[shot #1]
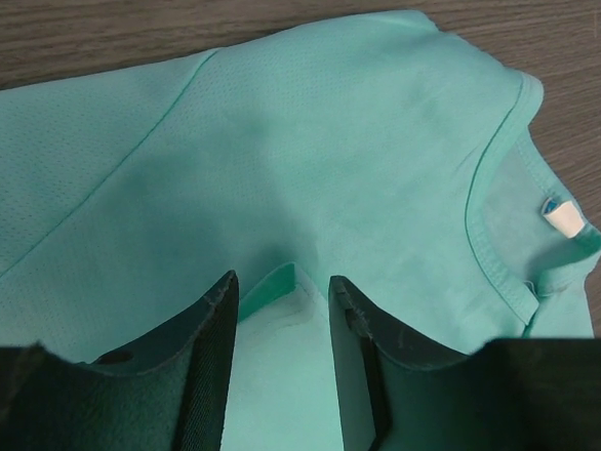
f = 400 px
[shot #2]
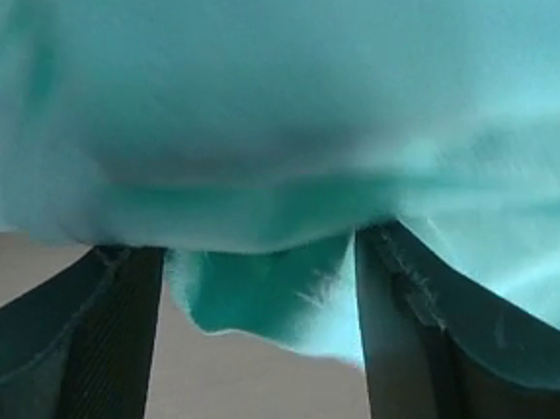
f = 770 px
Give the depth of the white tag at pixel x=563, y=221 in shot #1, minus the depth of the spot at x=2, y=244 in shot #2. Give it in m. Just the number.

0.091

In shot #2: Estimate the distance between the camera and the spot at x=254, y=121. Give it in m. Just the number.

0.124

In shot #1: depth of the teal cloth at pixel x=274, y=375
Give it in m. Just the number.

0.170

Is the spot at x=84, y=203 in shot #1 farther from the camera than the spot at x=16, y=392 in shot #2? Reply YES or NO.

YES

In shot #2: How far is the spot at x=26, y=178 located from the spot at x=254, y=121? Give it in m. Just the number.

0.038

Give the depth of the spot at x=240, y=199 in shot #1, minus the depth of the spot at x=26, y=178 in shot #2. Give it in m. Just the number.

0.029

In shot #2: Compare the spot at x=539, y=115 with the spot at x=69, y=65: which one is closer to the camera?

spot at x=69, y=65

